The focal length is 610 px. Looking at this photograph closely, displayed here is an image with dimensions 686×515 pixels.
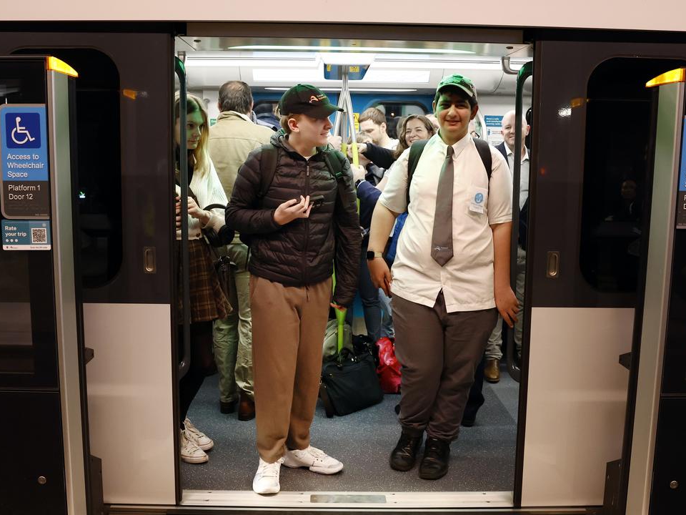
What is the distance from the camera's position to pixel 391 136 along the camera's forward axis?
6.10 m

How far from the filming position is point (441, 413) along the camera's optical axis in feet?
9.97

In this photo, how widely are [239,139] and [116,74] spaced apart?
3.84ft

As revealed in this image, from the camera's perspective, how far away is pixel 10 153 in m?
2.01

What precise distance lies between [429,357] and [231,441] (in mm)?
1248

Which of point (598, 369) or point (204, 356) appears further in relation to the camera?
point (204, 356)

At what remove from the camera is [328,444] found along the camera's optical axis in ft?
11.1

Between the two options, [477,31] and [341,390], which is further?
[341,390]

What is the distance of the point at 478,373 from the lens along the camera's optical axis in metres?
3.67

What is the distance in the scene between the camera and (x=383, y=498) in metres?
2.78

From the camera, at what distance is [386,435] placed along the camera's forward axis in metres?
3.52

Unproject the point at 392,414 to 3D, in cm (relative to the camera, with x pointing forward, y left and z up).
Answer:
(386, -31, -99)

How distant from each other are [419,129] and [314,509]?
259 cm

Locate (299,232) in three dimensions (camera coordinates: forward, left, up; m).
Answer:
(2.73, 0.20, 0.11)

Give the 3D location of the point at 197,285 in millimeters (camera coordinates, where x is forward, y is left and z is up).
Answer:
(3063, 725, -137)

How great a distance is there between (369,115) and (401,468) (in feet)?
9.47

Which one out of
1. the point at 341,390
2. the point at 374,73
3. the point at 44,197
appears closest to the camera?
the point at 44,197

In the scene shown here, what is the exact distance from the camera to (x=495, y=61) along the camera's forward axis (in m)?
5.00

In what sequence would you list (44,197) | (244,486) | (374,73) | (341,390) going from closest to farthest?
(44,197), (244,486), (341,390), (374,73)

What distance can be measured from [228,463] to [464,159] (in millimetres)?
1916

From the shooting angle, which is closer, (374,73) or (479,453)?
(479,453)

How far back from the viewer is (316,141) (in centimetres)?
272

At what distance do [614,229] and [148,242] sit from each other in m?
1.94
